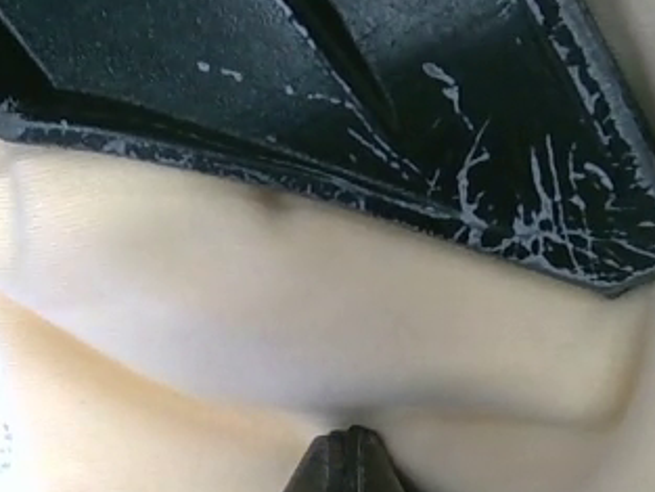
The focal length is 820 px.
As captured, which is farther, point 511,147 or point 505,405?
point 505,405

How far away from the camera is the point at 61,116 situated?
100mm

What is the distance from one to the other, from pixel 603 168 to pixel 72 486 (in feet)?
0.46

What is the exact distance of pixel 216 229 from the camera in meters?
0.15

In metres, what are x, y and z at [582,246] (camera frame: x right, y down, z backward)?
(0.033, 0.000, -0.105)

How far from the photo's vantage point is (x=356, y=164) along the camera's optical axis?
0.10 m

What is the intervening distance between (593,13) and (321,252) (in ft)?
0.18

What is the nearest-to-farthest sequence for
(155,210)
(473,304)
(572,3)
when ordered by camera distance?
(572,3), (473,304), (155,210)

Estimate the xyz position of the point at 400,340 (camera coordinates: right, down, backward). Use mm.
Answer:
(12, 15, -131)

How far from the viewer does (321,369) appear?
0.462 feet

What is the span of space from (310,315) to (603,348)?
0.05 meters

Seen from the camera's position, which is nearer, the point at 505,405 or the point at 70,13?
the point at 70,13

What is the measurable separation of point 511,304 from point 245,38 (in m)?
0.05

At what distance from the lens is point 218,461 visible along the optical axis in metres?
0.16

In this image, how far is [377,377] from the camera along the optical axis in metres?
0.14

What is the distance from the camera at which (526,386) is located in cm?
12.0

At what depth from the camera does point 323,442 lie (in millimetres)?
133

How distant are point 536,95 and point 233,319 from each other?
7.2cm

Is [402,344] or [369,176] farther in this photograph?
[402,344]

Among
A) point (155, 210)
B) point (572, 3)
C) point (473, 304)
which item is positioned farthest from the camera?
point (155, 210)

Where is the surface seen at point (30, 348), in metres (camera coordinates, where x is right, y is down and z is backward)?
(-0.066, 0.023, -0.183)

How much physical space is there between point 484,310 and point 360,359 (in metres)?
0.02

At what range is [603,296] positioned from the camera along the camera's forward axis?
11.1 cm
